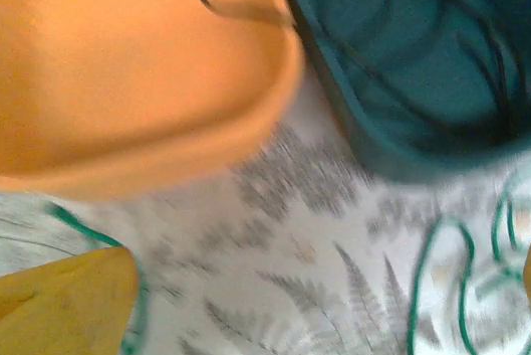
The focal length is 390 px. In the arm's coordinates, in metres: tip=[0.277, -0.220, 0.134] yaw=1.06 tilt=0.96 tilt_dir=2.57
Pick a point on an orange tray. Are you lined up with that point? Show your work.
Orange tray: at (131, 91)
Going straight down, the gripper lands at: (307, 303)
Gap right in the picture ≈ -0.111 m
Gap up in the picture ≈ 0.121 m
Picture right, in the arm's axes = (cos(yaw), sin(yaw)) = (cos(1.06), sin(1.06)) = (0.489, 0.872)
Picture up, in the arm's axes = (-sin(yaw), cos(yaw)) = (-0.872, 0.489)
Move = gap right × picture right + gap up × picture up = -0.111 × (0.489, 0.872) + 0.121 × (-0.872, 0.489) = (-0.160, -0.038) m
Goal = tip + move = (0.277, -0.220) + (-0.160, -0.038) = (0.117, -0.258) m
Length of the move = √((-0.160)² + (-0.038)²) = 0.164 m
Lined up (within 0.02 m)? 0.164 ≥ 0.02, so no
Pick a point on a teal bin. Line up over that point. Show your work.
Teal bin: at (460, 50)
Going straight down, the gripper lands at: (307, 303)
Gap right in the picture ≈ 0.107 m
Gap up in the picture ≈ 0.163 m
Picture right, in the arm's axes = (cos(yaw), sin(yaw)) = (cos(1.06), sin(1.06)) = (0.489, 0.872)
Picture up, in the arm's axes = (-sin(yaw), cos(yaw)) = (-0.872, 0.489)
Move = gap right × picture right + gap up × picture up = 0.107 × (0.489, 0.872) + 0.163 × (-0.872, 0.489) = (-0.090, 0.173) m
Goal = tip + move = (0.277, -0.220) + (-0.090, 0.173) = (0.187, -0.047) m
Length of the move = √((-0.090)² + 0.173²) = 0.195 m
Lined up before moving (within 0.02 m)? 0.195 ≥ 0.02, so no
